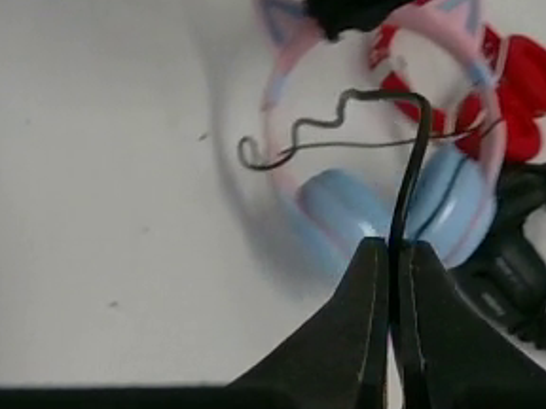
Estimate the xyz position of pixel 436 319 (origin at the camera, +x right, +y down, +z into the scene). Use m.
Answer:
(0.022, 0.015, 0.099)

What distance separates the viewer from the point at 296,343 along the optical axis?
3.75 inches

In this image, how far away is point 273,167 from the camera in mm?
570

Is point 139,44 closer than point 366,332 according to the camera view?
No

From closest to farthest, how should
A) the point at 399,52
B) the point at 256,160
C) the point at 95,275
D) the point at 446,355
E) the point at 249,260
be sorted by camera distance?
the point at 446,355 → the point at 95,275 → the point at 249,260 → the point at 256,160 → the point at 399,52

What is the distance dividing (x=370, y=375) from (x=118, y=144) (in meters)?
0.503

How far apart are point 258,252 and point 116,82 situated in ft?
0.555

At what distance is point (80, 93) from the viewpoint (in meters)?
0.576

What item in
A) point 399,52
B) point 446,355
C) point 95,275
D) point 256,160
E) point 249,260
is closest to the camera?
point 446,355

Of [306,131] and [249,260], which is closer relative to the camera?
[249,260]

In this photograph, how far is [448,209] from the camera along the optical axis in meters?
0.494

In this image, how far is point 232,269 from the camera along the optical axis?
1.820 ft

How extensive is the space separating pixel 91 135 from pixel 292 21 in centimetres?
16.6

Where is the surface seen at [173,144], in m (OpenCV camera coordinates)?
(-0.073, -0.046, 0.583)

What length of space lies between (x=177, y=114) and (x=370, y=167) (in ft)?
0.544

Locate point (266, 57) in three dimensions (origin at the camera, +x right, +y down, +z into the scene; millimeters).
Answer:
(-5, -127, 648)

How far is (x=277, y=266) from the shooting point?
0.567m

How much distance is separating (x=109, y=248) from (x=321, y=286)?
0.505ft

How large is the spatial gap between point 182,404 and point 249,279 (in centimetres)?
52.3

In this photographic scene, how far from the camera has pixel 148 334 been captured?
20.33 inches

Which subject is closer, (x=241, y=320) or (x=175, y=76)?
(x=241, y=320)

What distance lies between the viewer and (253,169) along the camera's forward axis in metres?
0.595

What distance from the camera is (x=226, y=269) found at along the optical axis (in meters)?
0.553
